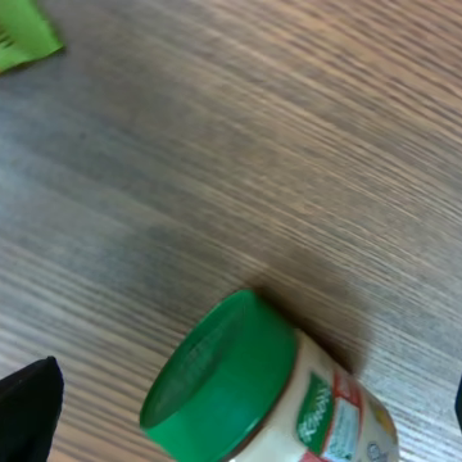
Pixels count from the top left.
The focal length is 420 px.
Input: What lateral offset separates the green lid from the gripper's fingertips? Roughly is fine. Tell me briefly.
Output: Looks like 1 cm left.
Input: From the camera, how far is the jar? Roughly is fine. Tell me briefly.
Output: About 12 cm.
Input: How far does the hand have to reach forward to get level with the green lid? Roughly is fine. Tell me briefly.
Output: About 2 cm along the axis.
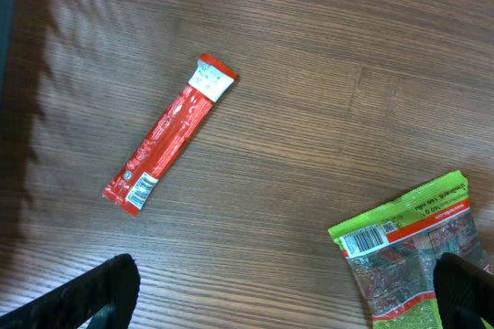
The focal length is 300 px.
Input: What lateral offset separates the red-and-white packet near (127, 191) from the gripper's fingertips? Roughly is fine. Tell me briefly.
Output: Looks like 14 cm left.
Input: From the camera, how far is the red-and-white packet? Roughly is fine. Tell me briefly.
Output: About 25 cm.
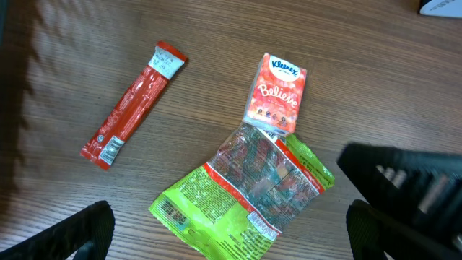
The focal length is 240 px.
Input: What lateral offset separates the red stick sachet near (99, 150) from the gripper's fingertips? Roughly is fine. Tell me briefly.
Output: Looks like 14 cm left.
Input: From the camera, how far is the red stick sachet? Roughly is fine. Tell me briefly.
Output: About 25 cm.
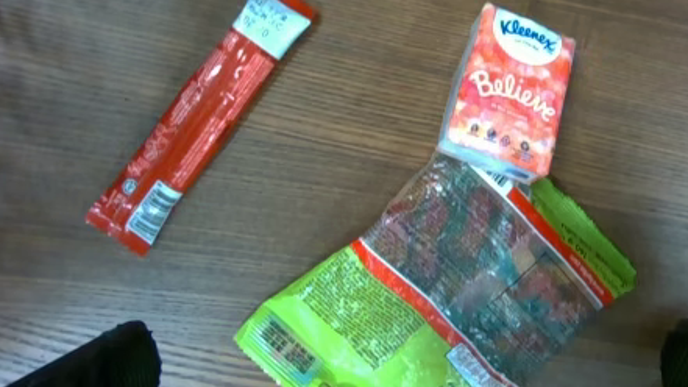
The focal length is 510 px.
Input: What lateral offset separates the red stick packet near (128, 213) from the gripper's fingertips? Roughly is fine. Tell me briefly.
Output: Looks like 14 cm left.
Input: From the camera, how far is the red stick packet near (128, 213)? Roughly is fine. Tell me briefly.
Output: About 25 cm.
